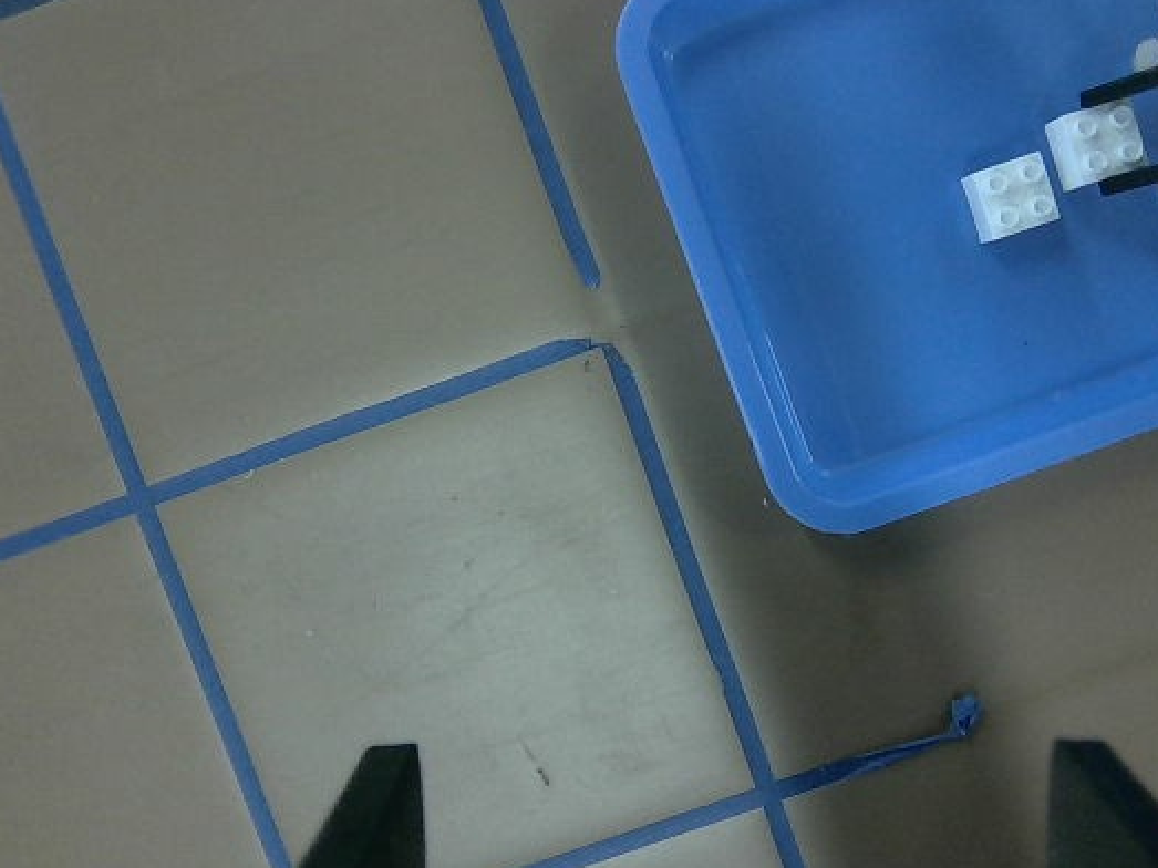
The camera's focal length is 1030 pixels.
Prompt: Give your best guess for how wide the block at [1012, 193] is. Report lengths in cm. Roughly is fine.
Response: 4 centimeters or so.

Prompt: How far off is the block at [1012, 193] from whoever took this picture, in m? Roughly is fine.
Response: 0.47 meters from the camera.

